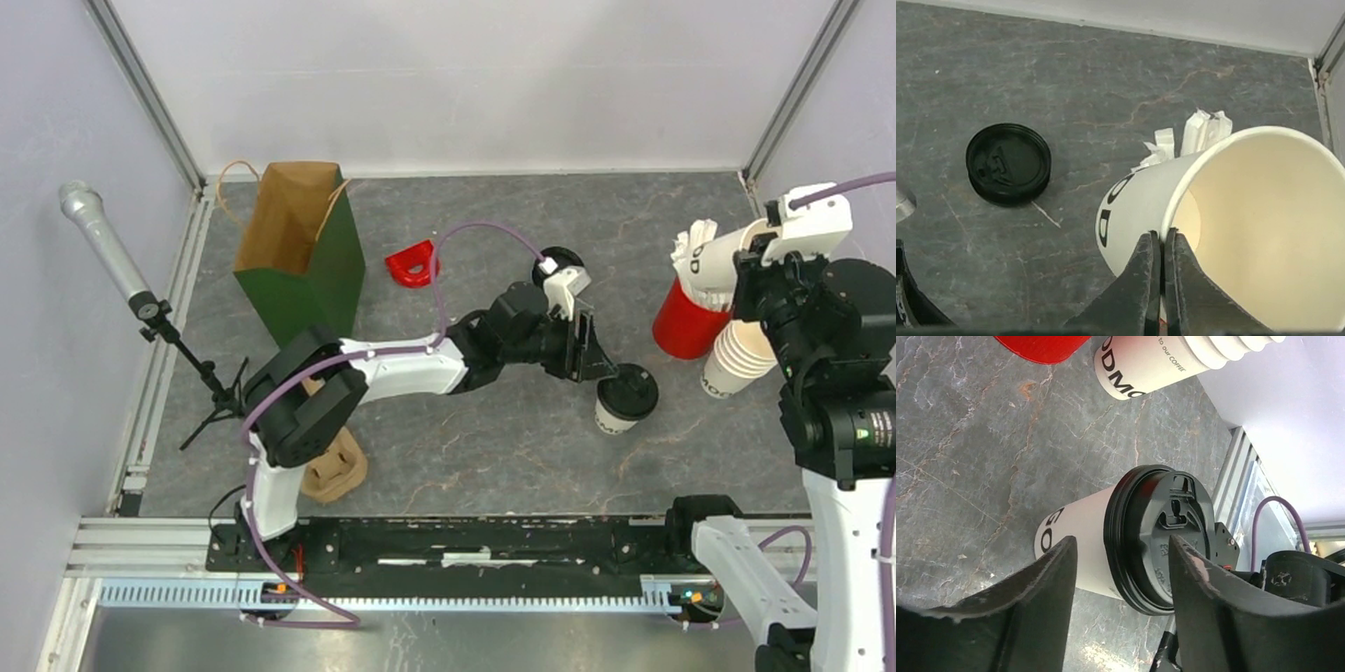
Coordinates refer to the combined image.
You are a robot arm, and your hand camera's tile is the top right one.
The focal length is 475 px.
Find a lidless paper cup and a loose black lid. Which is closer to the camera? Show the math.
Lidless paper cup: at (1266, 221), depth ≈ 20.1 cm
Loose black lid: at (1010, 162), depth ≈ 54.5 cm
Depths: 20.1 < 54.5
Answer: lidless paper cup
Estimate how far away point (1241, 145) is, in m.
0.169
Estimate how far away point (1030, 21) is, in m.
0.704
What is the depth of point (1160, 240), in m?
0.140
